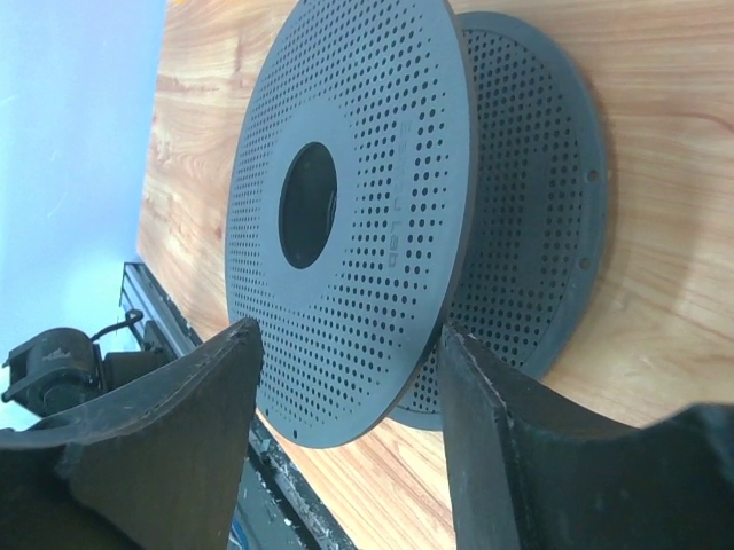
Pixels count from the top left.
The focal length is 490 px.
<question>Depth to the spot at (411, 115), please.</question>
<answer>Approx. 159mm</answer>
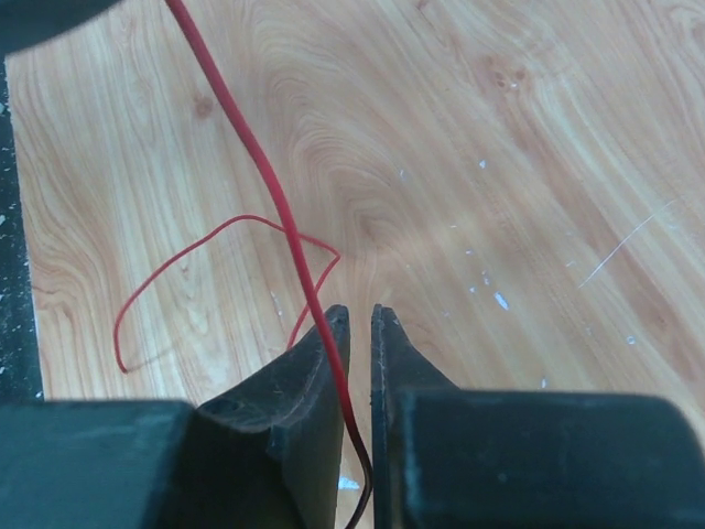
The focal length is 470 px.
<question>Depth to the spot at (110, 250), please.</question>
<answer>Approx. 251mm</answer>
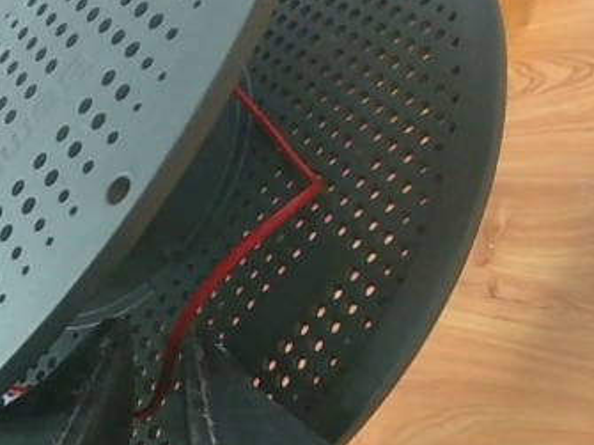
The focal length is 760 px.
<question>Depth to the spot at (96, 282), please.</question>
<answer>Approx. 91mm</answer>
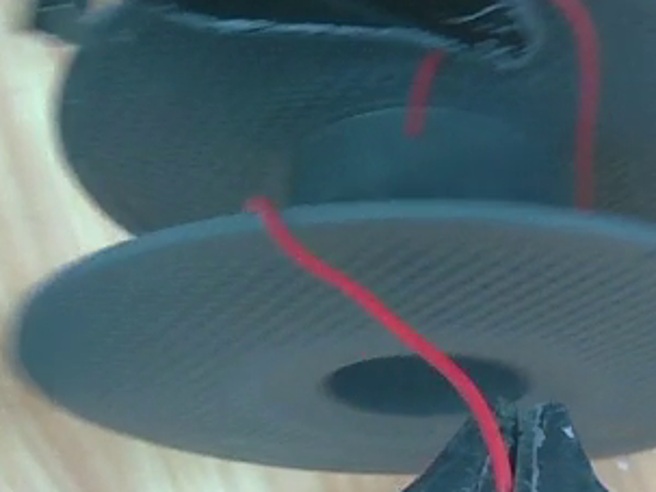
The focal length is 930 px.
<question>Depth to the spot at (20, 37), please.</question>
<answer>Approx. 475mm</answer>
